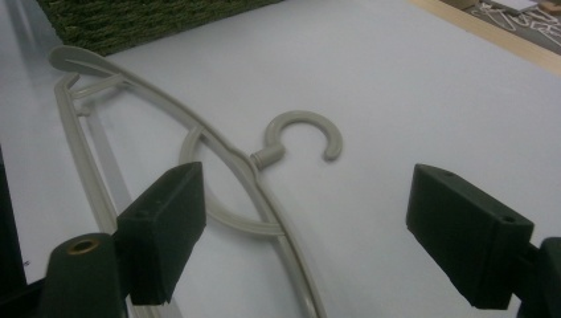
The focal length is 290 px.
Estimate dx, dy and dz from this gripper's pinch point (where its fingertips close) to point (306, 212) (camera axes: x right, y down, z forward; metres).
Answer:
(0.010, 0.029, 0.091)

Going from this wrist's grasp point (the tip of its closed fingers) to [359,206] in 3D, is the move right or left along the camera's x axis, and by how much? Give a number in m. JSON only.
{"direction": "right", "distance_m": 0.049}

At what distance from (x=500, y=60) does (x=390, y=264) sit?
0.956 feet

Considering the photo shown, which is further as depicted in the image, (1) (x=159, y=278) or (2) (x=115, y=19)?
(2) (x=115, y=19)

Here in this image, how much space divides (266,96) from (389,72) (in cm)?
13.6

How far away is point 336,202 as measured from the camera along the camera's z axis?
20.9 centimetres

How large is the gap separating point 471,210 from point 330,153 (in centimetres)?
15.9

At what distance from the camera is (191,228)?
86mm

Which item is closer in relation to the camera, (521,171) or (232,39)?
(521,171)

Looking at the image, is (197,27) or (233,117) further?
(197,27)

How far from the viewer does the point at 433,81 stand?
0.297 meters

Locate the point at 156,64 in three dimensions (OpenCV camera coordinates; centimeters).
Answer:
(-12.9, -10.1, 30.2)

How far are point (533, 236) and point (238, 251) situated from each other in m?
0.201

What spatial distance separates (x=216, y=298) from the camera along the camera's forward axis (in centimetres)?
16.9

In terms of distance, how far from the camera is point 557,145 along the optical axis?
0.812ft

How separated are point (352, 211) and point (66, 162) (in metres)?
0.223

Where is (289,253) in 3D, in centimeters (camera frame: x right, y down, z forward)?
(0.6, 5.8, 17.9)

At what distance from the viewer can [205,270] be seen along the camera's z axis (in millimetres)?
178

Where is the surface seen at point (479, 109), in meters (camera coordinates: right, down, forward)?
(0.192, -0.049, 0.273)

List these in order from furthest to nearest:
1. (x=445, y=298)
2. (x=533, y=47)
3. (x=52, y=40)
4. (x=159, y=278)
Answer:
(x=533, y=47) > (x=52, y=40) > (x=445, y=298) > (x=159, y=278)

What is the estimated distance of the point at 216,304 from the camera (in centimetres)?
16.7

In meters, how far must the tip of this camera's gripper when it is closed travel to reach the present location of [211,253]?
0.104

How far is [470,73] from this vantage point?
0.307 metres

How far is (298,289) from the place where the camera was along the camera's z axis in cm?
17.2

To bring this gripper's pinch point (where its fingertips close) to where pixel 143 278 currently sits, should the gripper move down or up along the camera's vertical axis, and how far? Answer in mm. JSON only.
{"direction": "down", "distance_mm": 20}

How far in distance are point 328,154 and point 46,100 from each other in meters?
0.262

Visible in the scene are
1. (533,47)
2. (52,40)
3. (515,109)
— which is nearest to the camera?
(515,109)
